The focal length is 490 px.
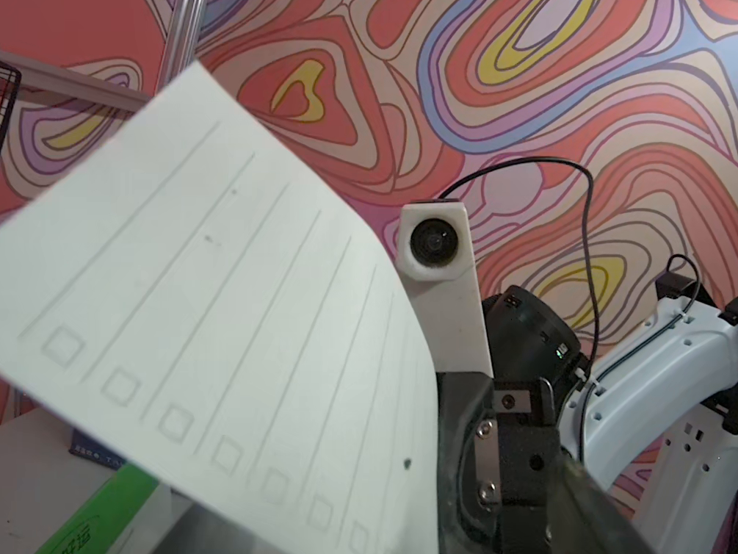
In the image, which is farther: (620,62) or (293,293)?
(620,62)

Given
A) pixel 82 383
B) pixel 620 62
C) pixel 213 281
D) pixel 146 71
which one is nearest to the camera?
pixel 82 383

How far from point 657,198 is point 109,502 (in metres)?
0.71

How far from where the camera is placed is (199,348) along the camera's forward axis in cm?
8.6

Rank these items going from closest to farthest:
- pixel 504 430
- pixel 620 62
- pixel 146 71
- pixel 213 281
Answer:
pixel 213 281, pixel 504 430, pixel 620 62, pixel 146 71

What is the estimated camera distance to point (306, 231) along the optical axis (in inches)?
4.87

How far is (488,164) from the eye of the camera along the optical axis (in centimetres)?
72.2

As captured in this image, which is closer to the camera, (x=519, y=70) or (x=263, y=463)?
(x=263, y=463)

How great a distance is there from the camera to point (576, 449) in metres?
0.35

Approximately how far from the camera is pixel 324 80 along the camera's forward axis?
764 mm

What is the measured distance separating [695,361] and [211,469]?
1.306ft

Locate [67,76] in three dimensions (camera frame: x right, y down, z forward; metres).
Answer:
(-0.375, -0.238, 0.613)

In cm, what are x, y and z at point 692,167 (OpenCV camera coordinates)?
(46.3, -14.8, 66.5)

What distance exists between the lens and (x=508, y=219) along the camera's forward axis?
731 millimetres

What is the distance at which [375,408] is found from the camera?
0.13 m

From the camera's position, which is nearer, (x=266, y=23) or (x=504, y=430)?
(x=504, y=430)

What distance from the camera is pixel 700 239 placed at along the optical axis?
2.231 feet

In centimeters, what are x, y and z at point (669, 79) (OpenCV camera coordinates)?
(43.0, -26.4, 65.0)

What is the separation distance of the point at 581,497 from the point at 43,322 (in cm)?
8.3

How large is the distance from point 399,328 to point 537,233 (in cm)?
62.3

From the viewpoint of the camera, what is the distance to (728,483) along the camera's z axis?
0.42 m

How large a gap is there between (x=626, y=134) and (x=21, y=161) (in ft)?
2.70

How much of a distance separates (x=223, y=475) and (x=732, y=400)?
45.5 cm
